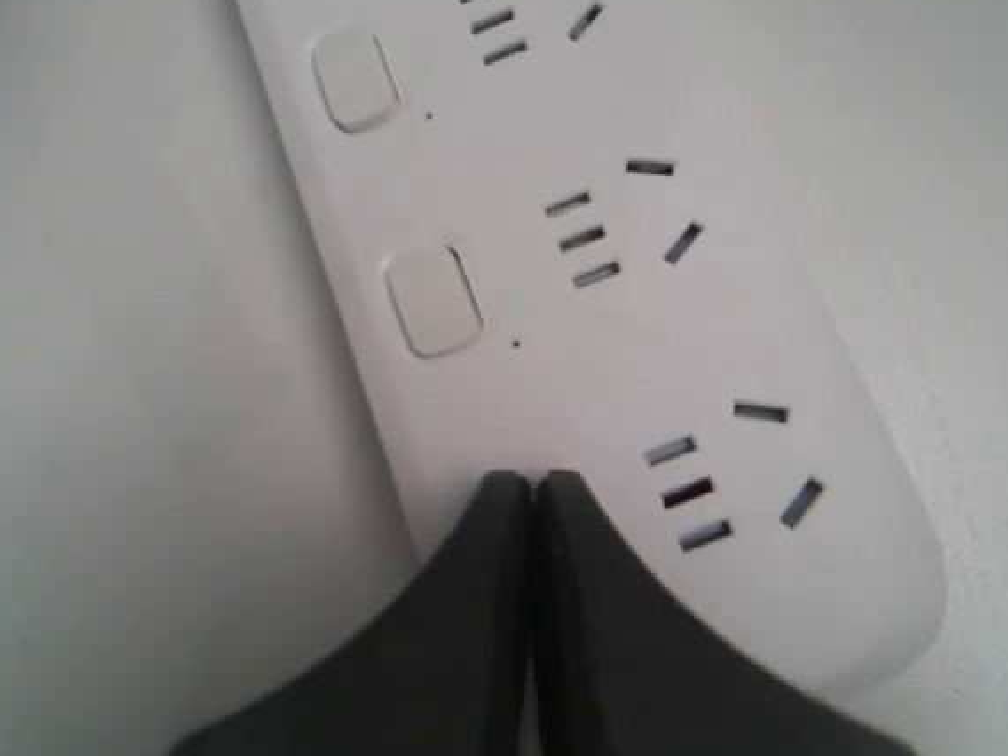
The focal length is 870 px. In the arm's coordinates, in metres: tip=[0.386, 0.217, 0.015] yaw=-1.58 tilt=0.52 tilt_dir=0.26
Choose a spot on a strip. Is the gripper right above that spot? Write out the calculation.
Strip: at (737, 322)
Where the gripper would land: (557, 557)
Offset right in the image ≈ 0.029 m
Offset up in the image ≈ 0.038 m
Image right, in the arm's axes = (cos(yaw), sin(yaw)) = (cos(-1.58), sin(-1.58)) = (-0.009, -1.000)
Image up, in the arm's axes = (-sin(yaw), cos(yaw)) = (1.000, -0.009)
Move = offset right × image right + offset up × image up = 0.029 × (-0.009, -1.000) + 0.038 × (1.000, -0.009) = (0.038, -0.029) m
New position = tip + move = (0.386, 0.217) + (0.038, -0.029) = (0.424, 0.188) m
Length of the move = √(0.038² + (-0.029)²) = 0.048 m
Lined up (within 0.02 m)? 0.048 ≥ 0.02, so no
